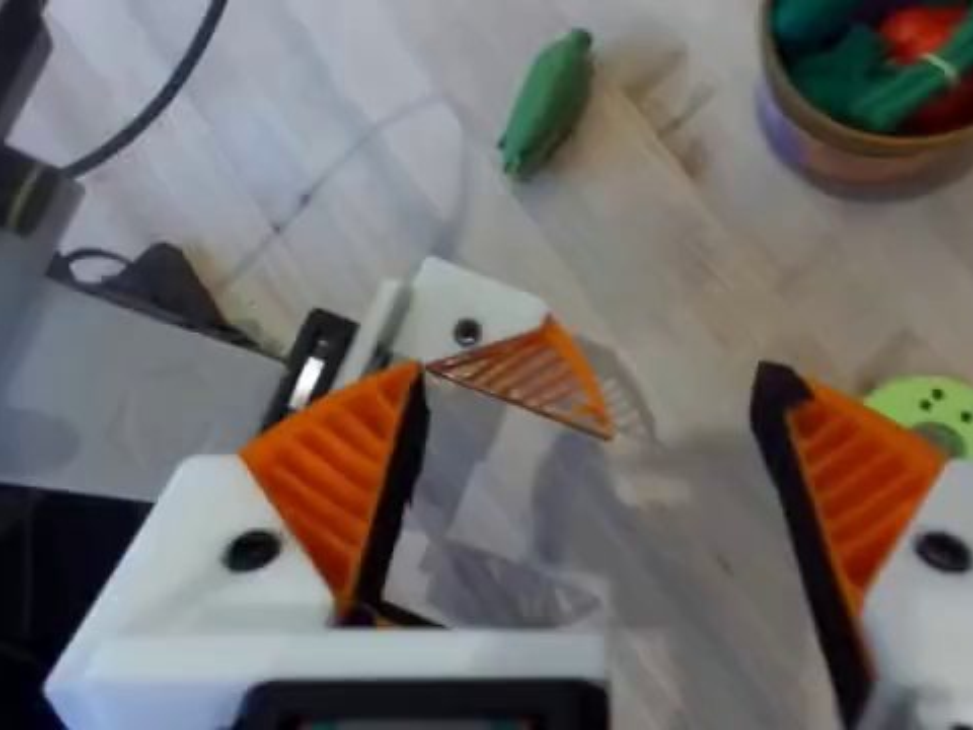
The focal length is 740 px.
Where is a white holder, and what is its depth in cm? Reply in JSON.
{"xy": [455, 311], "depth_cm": 28.1}
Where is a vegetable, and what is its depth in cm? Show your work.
Location: (546, 98)
Opposite edges: (520, 92), (580, 116)
Span in pixels = sqrt((580 - 520)^2 + (116 - 92)^2) = 65 px
Physical span ≈ 3.8 cm
Distance = focal length * physical span / span in pixels = 740 * 3.8 / 65 = 43.3 cm
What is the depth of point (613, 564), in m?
0.438
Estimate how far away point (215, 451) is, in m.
0.248
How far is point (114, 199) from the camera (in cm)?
50.3
